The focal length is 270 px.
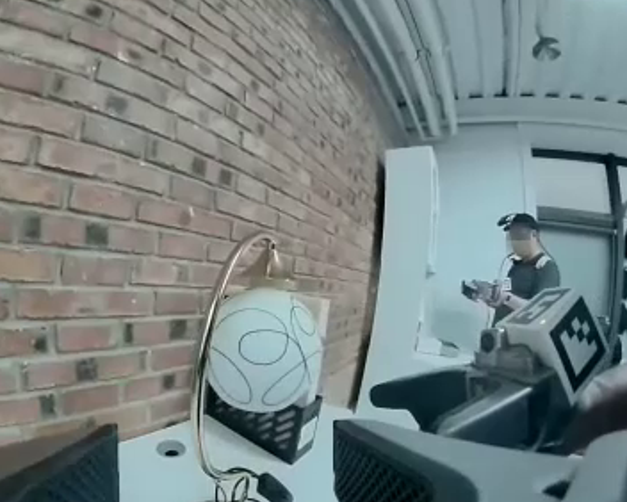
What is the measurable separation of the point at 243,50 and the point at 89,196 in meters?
0.581

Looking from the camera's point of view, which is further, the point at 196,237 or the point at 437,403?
the point at 196,237

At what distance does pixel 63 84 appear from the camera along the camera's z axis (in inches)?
10.90

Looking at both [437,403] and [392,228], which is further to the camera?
[392,228]

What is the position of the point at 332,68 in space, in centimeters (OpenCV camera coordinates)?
(12.4, -80.7, 115.5)

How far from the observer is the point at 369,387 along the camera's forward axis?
4.838ft

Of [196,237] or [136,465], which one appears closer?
[136,465]

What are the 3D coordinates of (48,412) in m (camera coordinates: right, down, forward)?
(-0.402, 0.251, 0.236)

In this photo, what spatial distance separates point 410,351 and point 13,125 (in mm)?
1696

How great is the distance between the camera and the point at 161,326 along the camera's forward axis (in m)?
0.447

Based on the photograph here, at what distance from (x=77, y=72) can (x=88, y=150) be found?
0.142 meters

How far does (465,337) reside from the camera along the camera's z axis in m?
2.245

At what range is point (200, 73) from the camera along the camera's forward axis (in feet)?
1.727

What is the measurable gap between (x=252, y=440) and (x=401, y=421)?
47.35 inches

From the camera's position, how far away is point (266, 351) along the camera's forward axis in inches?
8.73

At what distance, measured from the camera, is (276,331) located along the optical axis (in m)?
0.233

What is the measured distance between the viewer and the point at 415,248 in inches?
59.38

